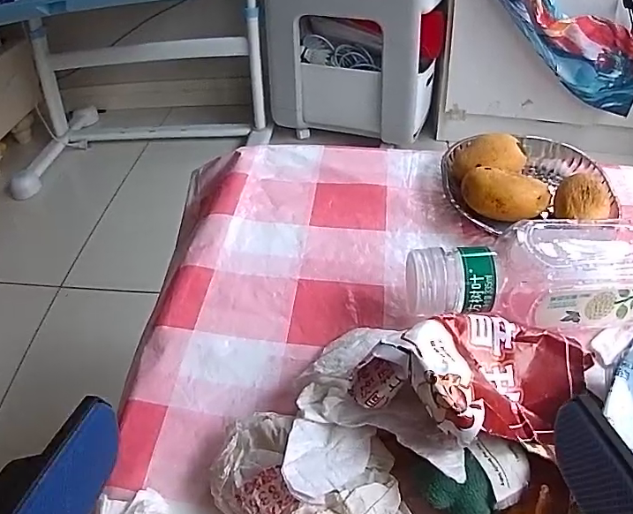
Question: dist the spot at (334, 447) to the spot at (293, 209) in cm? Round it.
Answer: ~22 centimetres

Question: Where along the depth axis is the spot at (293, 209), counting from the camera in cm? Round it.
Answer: ~41 centimetres

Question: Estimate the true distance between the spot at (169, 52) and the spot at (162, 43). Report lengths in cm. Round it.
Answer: ~3 centimetres

